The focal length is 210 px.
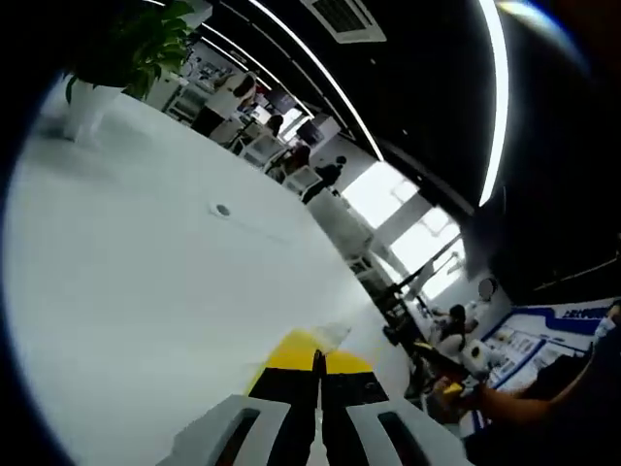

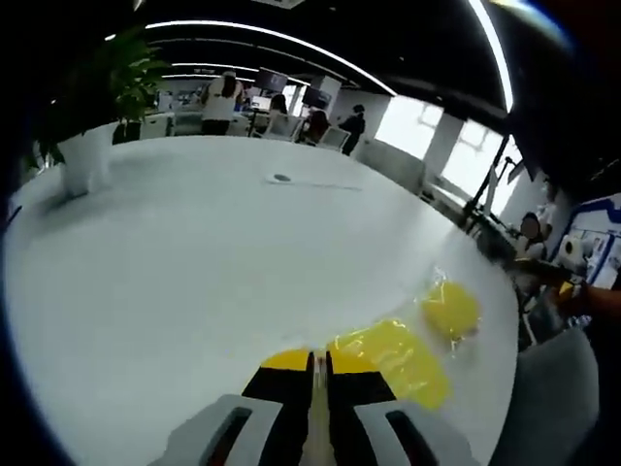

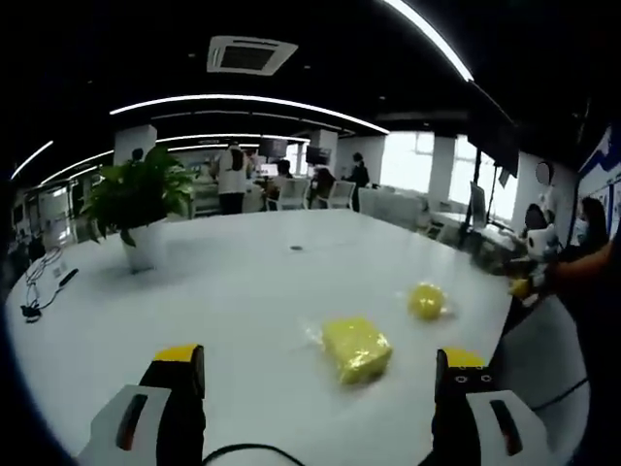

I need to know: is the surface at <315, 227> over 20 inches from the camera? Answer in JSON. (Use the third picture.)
{"value": true}
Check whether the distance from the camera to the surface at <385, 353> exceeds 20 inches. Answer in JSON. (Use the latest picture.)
{"value": false}
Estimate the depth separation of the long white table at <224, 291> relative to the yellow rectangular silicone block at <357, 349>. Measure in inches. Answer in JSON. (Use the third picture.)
{"value_in": 5.9}
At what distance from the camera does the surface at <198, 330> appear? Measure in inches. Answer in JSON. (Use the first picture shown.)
{"value_in": 8.3}
